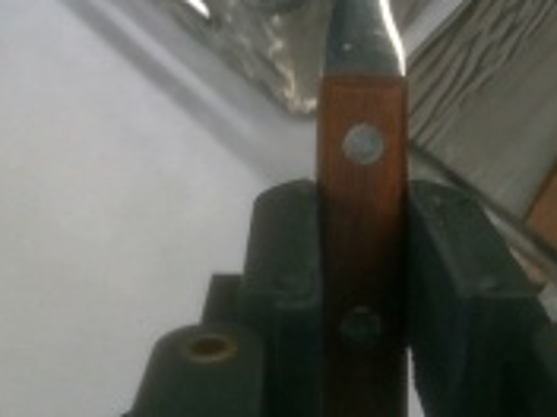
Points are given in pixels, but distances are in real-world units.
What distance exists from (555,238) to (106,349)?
6.01 inches

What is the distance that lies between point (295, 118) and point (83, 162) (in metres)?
0.080

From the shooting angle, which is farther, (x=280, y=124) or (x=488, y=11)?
(x=280, y=124)

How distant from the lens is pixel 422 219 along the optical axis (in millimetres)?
84

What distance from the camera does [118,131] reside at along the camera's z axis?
0.844 feet

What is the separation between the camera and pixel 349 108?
85 millimetres

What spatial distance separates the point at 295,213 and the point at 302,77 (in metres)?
0.137

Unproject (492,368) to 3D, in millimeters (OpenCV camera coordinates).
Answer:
(22, 16, 70)

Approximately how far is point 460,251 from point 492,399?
16 millimetres

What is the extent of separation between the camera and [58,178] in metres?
0.255

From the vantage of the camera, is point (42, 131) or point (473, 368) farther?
point (42, 131)

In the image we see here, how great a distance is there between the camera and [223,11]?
0.664ft

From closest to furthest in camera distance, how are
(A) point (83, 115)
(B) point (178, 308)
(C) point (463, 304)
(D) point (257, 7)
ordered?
1. (C) point (463, 304)
2. (D) point (257, 7)
3. (B) point (178, 308)
4. (A) point (83, 115)

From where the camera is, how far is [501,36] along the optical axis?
0.209 metres

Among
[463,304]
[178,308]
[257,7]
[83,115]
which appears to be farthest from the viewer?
[83,115]

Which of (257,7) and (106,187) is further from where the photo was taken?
(106,187)

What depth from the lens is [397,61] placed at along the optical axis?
0.086 metres

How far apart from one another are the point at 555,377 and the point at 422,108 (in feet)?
0.461

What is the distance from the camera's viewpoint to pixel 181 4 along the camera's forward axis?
0.766ft

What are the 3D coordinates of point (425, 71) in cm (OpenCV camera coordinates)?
(3.8, -3.5, 17.4)

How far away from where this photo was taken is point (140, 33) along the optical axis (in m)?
0.268

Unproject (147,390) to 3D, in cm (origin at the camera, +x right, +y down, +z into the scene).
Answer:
(-1.2, 1.6, 6.2)

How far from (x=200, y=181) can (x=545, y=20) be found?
5.40 inches
